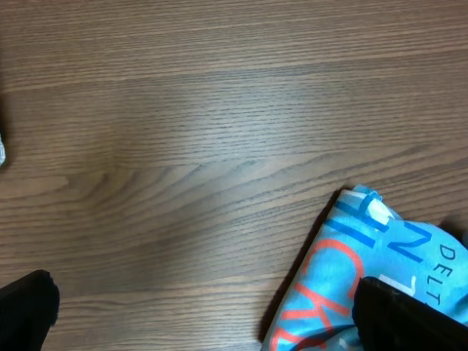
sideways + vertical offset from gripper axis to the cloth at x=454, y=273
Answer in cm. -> You'd move 22.9 centimetres right and 13.4 centimetres down.
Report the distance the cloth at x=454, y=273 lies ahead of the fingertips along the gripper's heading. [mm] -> That'd be 149 millimetres.
